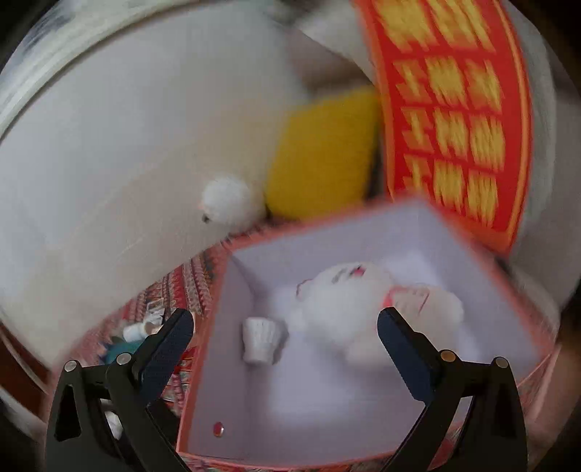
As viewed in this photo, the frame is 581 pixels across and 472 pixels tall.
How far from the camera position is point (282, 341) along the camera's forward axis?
0.309 metres

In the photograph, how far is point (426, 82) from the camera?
253 millimetres

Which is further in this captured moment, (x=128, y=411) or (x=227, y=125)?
(x=227, y=125)

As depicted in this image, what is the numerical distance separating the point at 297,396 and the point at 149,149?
2.332ft

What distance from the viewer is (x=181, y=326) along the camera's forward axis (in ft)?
0.260

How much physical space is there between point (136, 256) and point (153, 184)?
0.798ft

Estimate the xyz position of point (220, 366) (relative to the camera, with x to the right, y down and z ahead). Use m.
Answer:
(-0.071, 0.135, 0.222)

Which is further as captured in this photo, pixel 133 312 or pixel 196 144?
pixel 196 144

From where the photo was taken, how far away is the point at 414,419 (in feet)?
0.517

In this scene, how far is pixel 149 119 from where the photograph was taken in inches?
20.04

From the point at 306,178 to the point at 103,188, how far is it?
0.614 meters

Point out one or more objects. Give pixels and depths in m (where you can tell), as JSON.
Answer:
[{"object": "small white ribbed cup", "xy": [260, 336], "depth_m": 0.286}, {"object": "white plush toy", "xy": [349, 301]}, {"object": "orange box", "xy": [203, 381], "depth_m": 0.184}]

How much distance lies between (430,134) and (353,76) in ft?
0.975

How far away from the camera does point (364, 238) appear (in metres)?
0.340

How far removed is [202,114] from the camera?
576 mm

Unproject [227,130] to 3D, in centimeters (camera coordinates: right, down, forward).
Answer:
(-17.8, -37.0, 63.0)

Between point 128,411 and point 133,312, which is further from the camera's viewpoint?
point 133,312

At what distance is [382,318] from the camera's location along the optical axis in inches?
3.35
